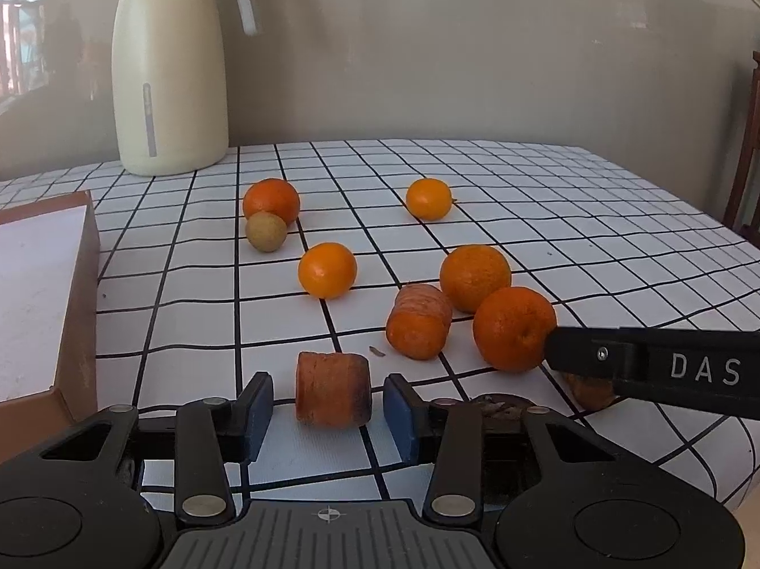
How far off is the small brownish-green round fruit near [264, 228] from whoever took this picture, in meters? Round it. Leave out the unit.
0.27
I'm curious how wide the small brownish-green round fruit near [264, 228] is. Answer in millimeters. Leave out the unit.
27
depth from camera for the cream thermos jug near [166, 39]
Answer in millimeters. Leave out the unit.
359
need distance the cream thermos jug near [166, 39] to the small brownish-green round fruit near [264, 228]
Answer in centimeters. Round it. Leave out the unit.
26
